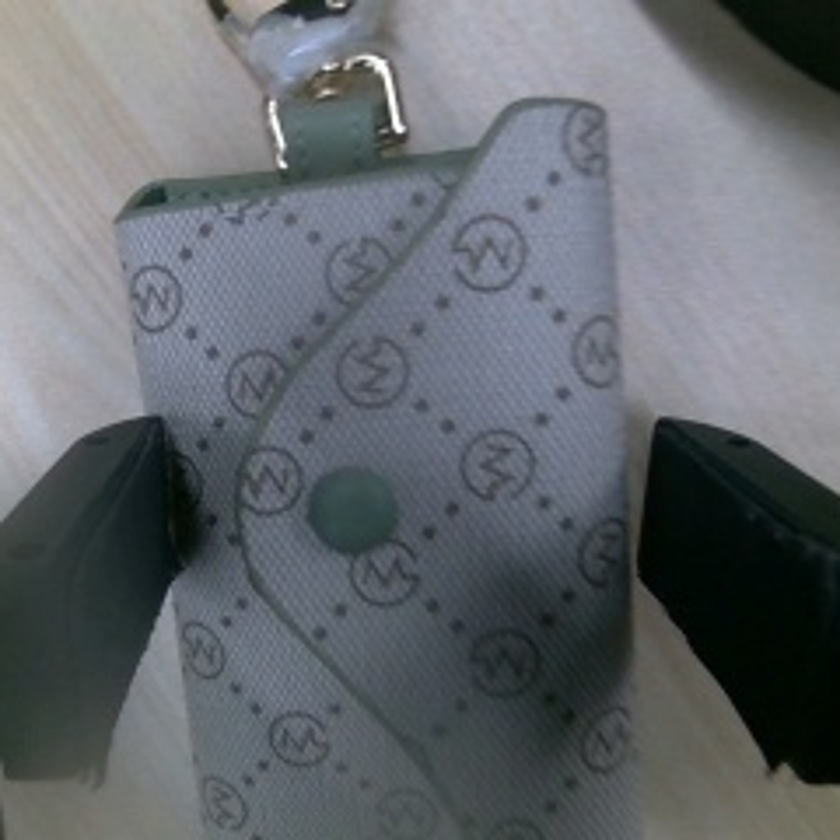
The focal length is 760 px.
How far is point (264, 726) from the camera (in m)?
0.104
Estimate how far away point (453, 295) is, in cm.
8.6
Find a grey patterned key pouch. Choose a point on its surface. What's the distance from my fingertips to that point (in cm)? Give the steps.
Where the fingertips would meet: at (398, 463), depth ~ 11.2 cm
Grey patterned key pouch: at (379, 306), depth ~ 8.6 cm
Ahead = object depth - fingertip depth = 8.6 - 11.2 = -2.6 cm
Right of the fingertips ~ -0.4 cm
Down from the fingertips ~ -1.9 cm
Straight-line distance = sqrt(ahead**2 + right**2 + down**2) = sqrt((-2.6)**2 + (-0.4)**2 + (-1.9)**2) = 3.2 cm
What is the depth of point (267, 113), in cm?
10.3
